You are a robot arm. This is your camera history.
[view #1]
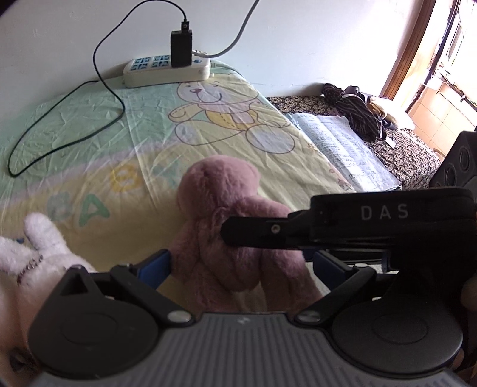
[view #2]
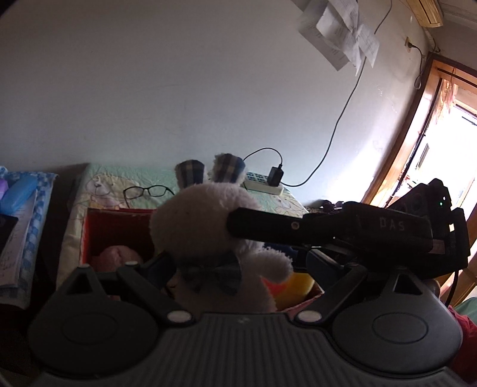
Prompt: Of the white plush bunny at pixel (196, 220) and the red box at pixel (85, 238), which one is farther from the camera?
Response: red box

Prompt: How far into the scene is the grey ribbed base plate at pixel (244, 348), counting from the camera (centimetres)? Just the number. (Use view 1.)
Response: 4.8

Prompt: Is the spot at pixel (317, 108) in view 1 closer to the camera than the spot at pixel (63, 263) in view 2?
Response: No.

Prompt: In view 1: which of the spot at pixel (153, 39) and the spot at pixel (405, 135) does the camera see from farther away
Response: spot at pixel (405, 135)

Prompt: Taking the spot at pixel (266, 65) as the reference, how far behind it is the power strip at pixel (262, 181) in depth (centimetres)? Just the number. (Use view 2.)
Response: 18.6

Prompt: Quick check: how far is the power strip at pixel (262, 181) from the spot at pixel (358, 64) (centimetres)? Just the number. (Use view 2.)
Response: 54.5

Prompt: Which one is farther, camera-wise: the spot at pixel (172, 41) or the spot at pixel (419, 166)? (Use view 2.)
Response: spot at pixel (419, 166)

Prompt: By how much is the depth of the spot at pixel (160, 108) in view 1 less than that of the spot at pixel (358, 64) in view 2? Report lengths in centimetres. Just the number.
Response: 21.6

